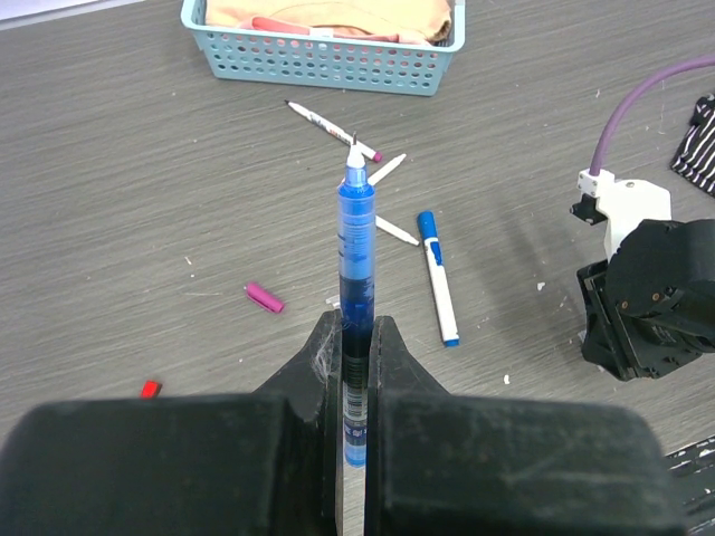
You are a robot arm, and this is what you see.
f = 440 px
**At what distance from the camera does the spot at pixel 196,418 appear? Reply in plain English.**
About 3.4 centimeters.

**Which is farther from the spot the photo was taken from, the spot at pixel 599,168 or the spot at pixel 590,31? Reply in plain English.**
The spot at pixel 590,31 is further.

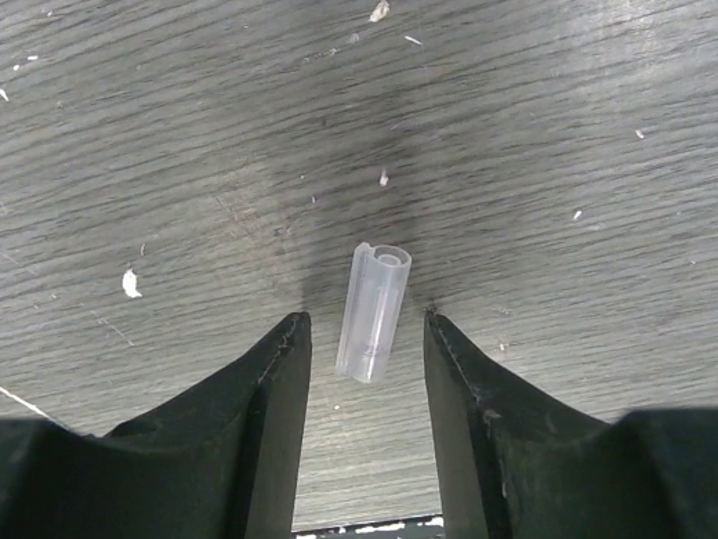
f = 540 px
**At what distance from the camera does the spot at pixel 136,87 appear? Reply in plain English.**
About 12.8 centimeters.

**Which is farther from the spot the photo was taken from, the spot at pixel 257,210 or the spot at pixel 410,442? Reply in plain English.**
The spot at pixel 410,442 is further.

